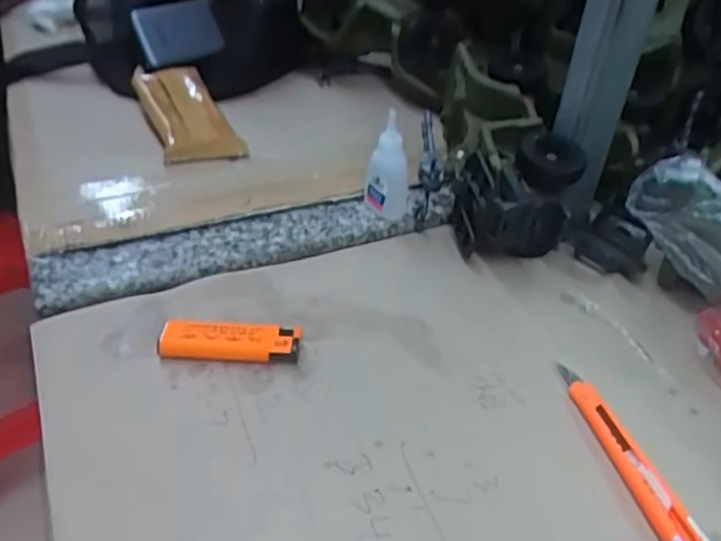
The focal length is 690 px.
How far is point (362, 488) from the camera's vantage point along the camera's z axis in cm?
34.2

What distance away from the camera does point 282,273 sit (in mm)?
469

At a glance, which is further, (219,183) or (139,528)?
(219,183)

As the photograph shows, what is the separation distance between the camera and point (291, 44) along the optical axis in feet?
2.223

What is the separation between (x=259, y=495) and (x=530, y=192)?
0.839 feet

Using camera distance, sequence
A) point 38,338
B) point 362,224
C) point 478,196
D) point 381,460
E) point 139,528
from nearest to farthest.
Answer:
1. point 139,528
2. point 381,460
3. point 38,338
4. point 478,196
5. point 362,224

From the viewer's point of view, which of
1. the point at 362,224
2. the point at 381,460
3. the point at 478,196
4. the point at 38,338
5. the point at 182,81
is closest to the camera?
the point at 381,460

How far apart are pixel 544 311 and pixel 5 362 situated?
1.159 m

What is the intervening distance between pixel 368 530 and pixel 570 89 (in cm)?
30.8

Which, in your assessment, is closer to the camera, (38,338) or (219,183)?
(38,338)

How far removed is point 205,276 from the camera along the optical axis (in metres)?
0.456

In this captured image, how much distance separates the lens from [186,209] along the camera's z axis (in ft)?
1.606

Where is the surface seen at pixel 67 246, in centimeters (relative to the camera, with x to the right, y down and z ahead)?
(-19.6, -1.6, 46.2)

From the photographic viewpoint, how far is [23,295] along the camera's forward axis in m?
1.235

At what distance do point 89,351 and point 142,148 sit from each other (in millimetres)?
217

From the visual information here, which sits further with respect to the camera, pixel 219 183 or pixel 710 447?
pixel 219 183

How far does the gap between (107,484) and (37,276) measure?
168mm

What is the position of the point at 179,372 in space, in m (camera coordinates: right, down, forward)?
(-0.104, 0.058, 0.394)

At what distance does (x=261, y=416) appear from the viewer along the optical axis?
0.374 metres

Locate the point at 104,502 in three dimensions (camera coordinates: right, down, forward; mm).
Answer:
(-122, 111, 330)

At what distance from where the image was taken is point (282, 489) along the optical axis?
0.337 metres

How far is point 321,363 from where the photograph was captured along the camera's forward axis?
405 mm

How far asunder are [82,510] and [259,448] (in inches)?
3.46
